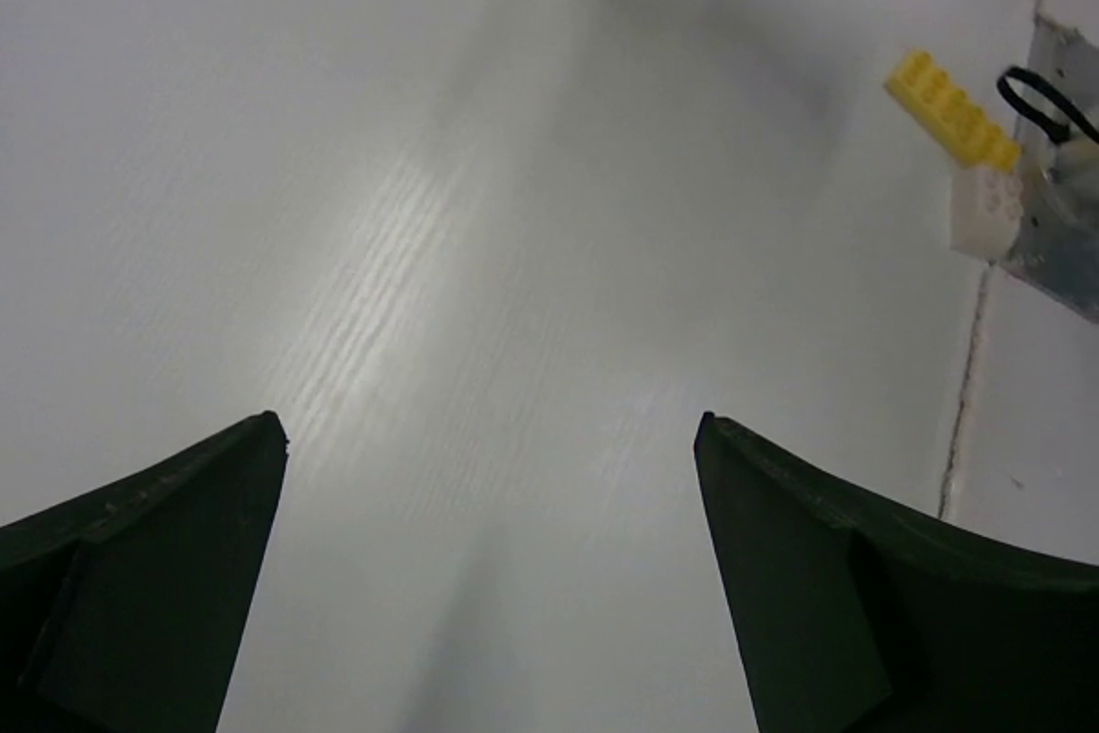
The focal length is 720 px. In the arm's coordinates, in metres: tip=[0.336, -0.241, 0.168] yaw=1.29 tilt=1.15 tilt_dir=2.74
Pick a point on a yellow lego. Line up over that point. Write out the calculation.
Yellow lego: pixel (918, 85)
Where the gripper would land: (406, 489)
Error right in the image ~ 0.302 m
Error up in the image ~ 0.242 m
Image right, in the arm's axes = (cos(yaw), sin(yaw)) = (cos(1.29), sin(1.29)) = (0.277, 0.961)
Image up, in the arm's axes = (-sin(yaw), cos(yaw)) = (-0.961, 0.277)
Move = error right * image right + error up * image up = 0.302 * (0.277, 0.961) + 0.242 * (-0.961, 0.277) = (-0.149, 0.357) m
Target = tip + move = (0.336, -0.241) + (-0.149, 0.357) = (0.187, 0.116) m
Distance to move = sqrt((-0.149)**2 + 0.357**2) = 0.387 m
Lined up already (within 0.02 m)? 0.387 >= 0.02, so no
